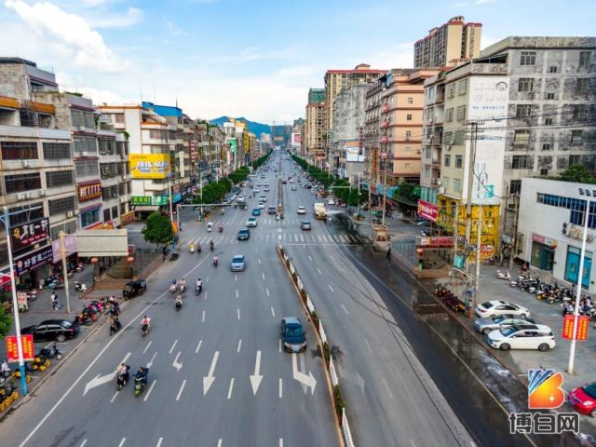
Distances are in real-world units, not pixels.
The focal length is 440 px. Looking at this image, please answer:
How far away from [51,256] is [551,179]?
53077 mm

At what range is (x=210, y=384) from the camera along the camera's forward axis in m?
24.7

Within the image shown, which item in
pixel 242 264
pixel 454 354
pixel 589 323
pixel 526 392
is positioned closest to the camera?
pixel 526 392

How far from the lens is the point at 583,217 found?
41.3m

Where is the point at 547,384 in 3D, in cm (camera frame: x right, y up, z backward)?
(1223, -789, -2170)

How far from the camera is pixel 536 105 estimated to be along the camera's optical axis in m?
52.1

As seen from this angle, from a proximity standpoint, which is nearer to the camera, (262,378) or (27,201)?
(262,378)

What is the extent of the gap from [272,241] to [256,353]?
38.6m

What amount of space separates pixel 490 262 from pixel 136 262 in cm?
4223

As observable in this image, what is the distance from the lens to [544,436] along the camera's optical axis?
66.2 feet

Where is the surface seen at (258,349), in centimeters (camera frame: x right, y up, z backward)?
(-261, -834, -2915)

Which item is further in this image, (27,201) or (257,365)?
(27,201)

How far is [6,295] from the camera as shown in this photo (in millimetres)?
38598

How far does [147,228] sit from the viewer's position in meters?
56.4

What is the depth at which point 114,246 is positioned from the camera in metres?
42.5

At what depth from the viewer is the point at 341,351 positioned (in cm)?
2888

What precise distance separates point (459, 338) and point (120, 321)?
85.0ft

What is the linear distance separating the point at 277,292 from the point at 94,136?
35.3 metres

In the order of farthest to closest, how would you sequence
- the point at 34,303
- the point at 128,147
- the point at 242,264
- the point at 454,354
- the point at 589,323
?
the point at 128,147 → the point at 242,264 → the point at 34,303 → the point at 589,323 → the point at 454,354

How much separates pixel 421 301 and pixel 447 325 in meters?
5.91

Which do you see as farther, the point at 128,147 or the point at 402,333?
the point at 128,147

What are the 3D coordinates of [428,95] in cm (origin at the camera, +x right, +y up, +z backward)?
(1956, 1912, -6602)

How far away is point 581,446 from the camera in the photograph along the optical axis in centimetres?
1931
